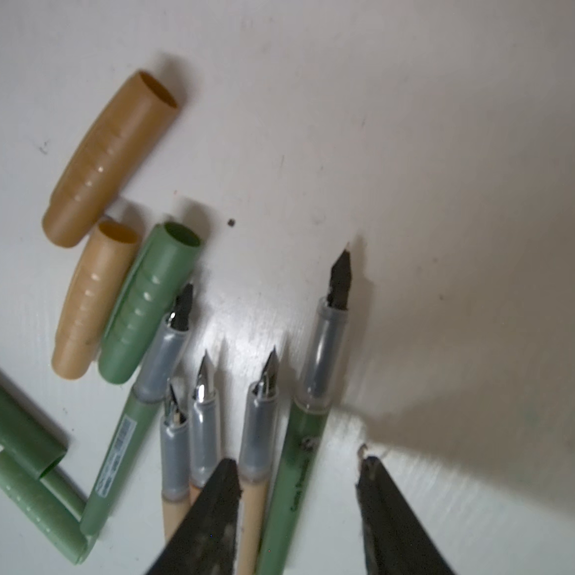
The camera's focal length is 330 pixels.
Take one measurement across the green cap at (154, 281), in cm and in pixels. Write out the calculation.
Physical size ≈ 5.7 cm
Edges: (102, 376), (185, 226)
Apparent size = sqrt((185 - 102)^2 + (376 - 226)^2) = 171 px
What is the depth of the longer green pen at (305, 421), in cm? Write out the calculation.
Physical size ≈ 1.1 cm
Edges: (289, 417), (324, 427)
Apparent size = sqrt((324 - 289)^2 + (427 - 417)^2) = 36 px
Depth = focal length * physical size / apparent size = 330 * 1.1 / 36 = 10.1 cm
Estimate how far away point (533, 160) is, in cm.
7.8
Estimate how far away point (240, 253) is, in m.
0.101
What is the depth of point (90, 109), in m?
0.102
